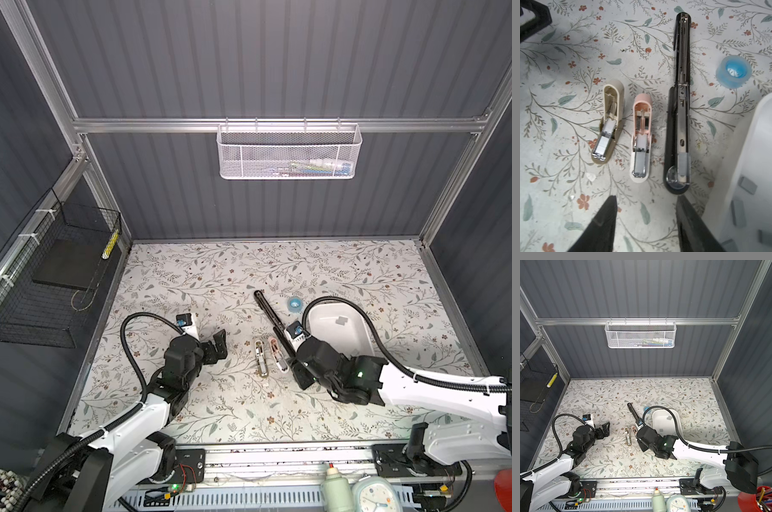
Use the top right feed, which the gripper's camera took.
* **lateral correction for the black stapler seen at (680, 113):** right
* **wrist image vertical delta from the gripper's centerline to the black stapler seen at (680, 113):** up by 0.8cm
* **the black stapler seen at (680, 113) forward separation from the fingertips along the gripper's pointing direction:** 12.2cm
